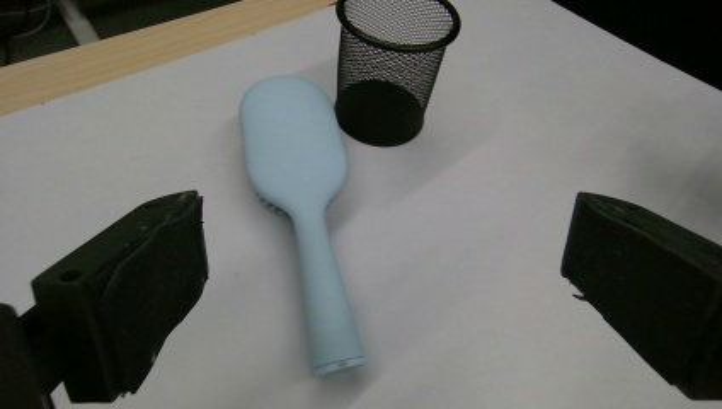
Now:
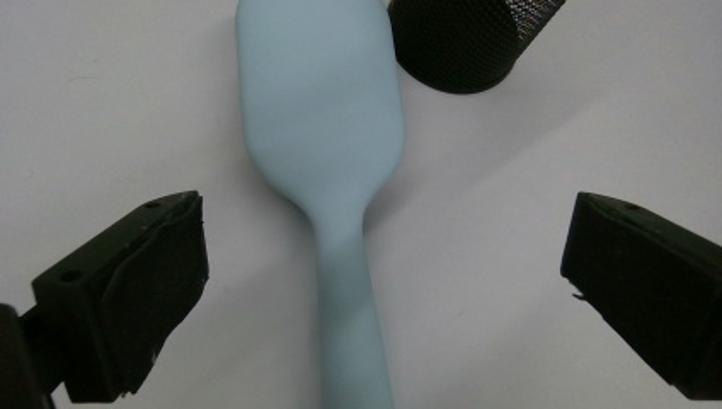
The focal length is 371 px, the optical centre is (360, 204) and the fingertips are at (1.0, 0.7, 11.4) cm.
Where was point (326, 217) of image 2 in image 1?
[299, 212]
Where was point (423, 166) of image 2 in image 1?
[367, 191]
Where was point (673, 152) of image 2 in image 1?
[544, 167]
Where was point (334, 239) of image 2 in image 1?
[306, 225]
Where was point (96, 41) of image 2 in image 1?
[149, 134]
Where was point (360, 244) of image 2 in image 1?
[324, 230]
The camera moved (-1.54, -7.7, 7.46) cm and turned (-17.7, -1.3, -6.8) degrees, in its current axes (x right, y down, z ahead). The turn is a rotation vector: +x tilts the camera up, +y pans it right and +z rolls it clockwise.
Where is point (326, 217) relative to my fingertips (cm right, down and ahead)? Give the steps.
Same point in image 1: (299, 212)
Lens distortion: small
With the camera's turn undone = (299, 212) rotated by (17.7, 1.3, 6.8) degrees = (312, 88)
Shift in y = 88 - 217 = -129 px
Pixels from centre = 88 - 204 = -116 px
Depth = (focal length * move down - pixels from centre * move ahead) / shift = (371 * (-7.7) - (-116) * 7.46) / (-129) = (-2856.7 - (-865.36)) / (-129) = -1991.34 / (-129) = 15.4 cm
Right of the camera = (x - centre x) * depth / focal length = (326 - 360) * 15.4 / 371 = -1.4 cm
Down from the camera = (y - centre y) * depth / focal length = (217 - 204) * 15.4 / 371 = 0.5 cm
Offset = (right, down, depth) - fingertips = (-1.4, 0.5, 15.4) - (1.0, 0.7, 11.4) = (-2.4, -0.2, 4.0) cm
Between the fingers? no
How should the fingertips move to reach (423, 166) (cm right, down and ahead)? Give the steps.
Same point in image 1: (367, 191)
Lens distortion: small
With the camera's turn undone = (367, 191) rotated by (17.7, 1.3, 6.8) degrees = (385, 73)
Shift in y = 73 - 166 = -93 px
Pixels from centre = 73 - 204 = -131 px
Depth = (focal length * move down - pixels from centre * move ahead) / shift = (371 * (-7.7) - (-131) * 7.46) / (-93) = (-2856.7 - (-977.26)) / (-93) = -1879.44 / (-93) = 20.2 cm
Right of the camera = (x - centre x) * depth / focal length = (423 - 360) * 20.2 / 371 = 3.4 cm
Down from the camera = (y - centre y) * depth / focal length = (166 - 204) * 20.2 / 371 = -2.1 cm
Offset = (right, down, depth) - fingertips = (3.4, -2.1, 20.2) - (1.0, 0.7, 11.4) = (2.4, -2.8, 8.8) cm
Between the fingers? no
